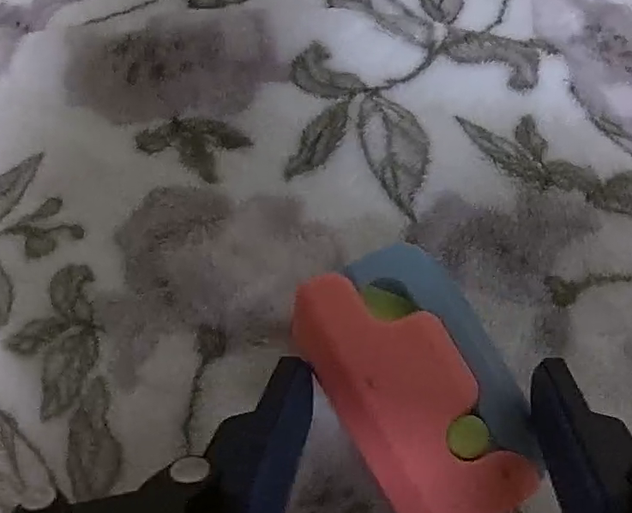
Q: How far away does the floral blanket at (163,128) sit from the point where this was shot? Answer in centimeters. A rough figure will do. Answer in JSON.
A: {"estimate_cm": 16}
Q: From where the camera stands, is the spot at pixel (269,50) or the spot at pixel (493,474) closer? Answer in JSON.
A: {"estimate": "spot at pixel (493,474)"}
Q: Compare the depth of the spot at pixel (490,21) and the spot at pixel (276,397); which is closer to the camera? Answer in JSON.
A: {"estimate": "spot at pixel (276,397)"}
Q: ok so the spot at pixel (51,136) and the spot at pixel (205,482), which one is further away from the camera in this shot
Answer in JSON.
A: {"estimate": "spot at pixel (51,136)"}
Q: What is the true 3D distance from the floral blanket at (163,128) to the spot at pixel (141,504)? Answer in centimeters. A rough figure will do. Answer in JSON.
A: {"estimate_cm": 12}
